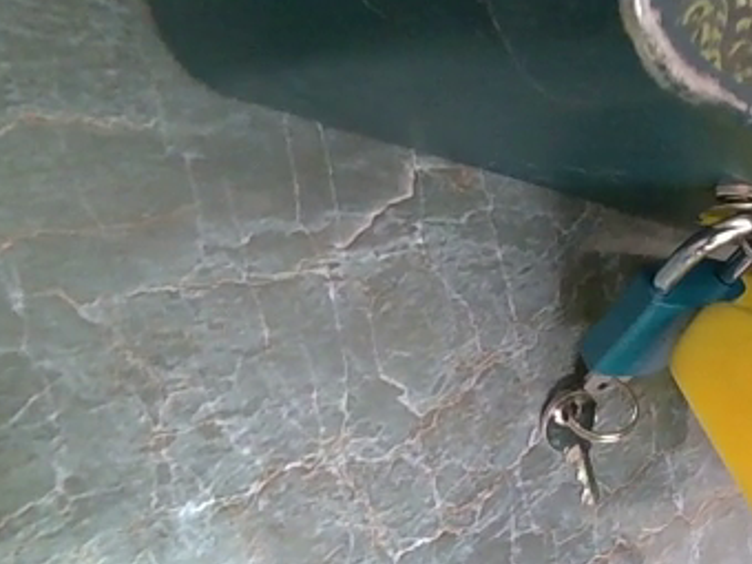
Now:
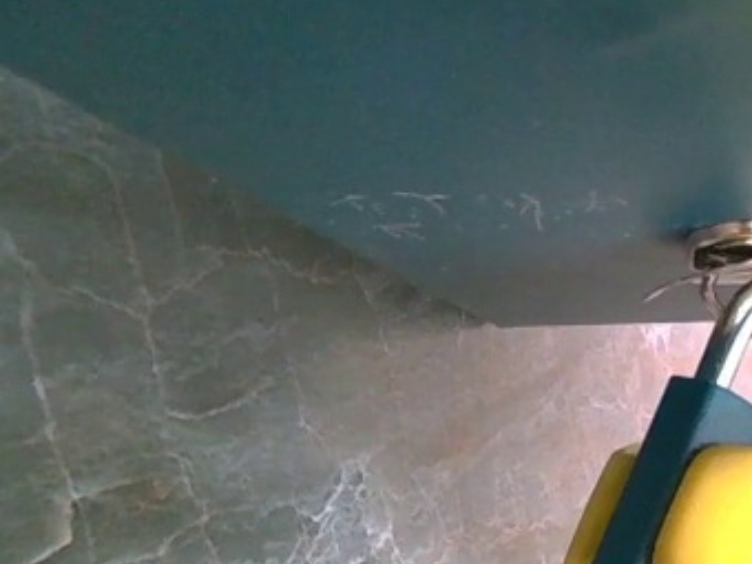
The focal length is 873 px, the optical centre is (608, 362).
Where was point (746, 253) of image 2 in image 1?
moved
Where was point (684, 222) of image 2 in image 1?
moved
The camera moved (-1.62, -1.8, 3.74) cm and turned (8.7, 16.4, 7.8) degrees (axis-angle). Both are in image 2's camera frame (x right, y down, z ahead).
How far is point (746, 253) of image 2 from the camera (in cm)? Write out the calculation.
Same point in image 1: it moved, so can't triangulate
Depth by eye: about 9.3 cm
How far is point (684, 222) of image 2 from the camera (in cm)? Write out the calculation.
Same point in image 1: it moved, so can't triangulate
Depth by eye: about 9.0 cm
